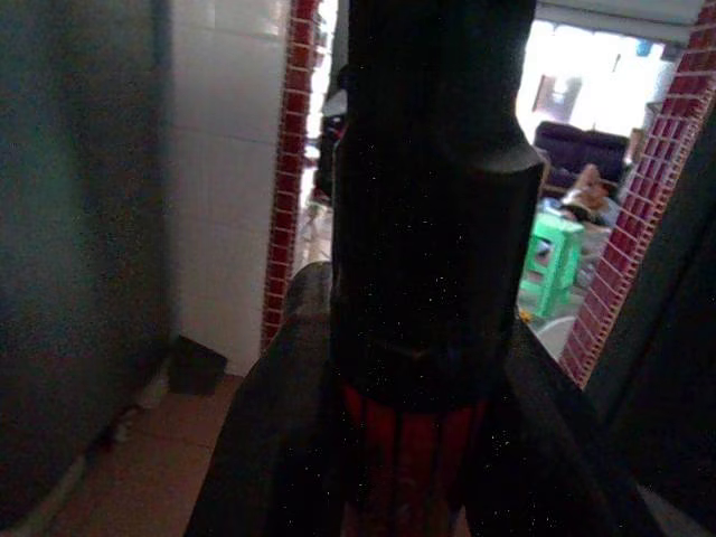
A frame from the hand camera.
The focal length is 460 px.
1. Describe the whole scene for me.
A large dark object, with some red near its lower end, fills the middle of a dim view. Behind it is an opening edged with red tiles, with a white tiled wall to its left. Through the opening is a brighter area with a green plastic stool and a dark sofa.
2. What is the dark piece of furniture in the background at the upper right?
A sofa.
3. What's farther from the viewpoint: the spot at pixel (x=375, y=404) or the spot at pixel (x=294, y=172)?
The spot at pixel (x=294, y=172).
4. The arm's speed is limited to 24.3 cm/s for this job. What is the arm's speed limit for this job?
24.3 cm/s
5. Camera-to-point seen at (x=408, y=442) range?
61 mm.
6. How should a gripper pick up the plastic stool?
Grip the edge of its seat and lift gently.
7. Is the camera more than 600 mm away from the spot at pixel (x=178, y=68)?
Yes.
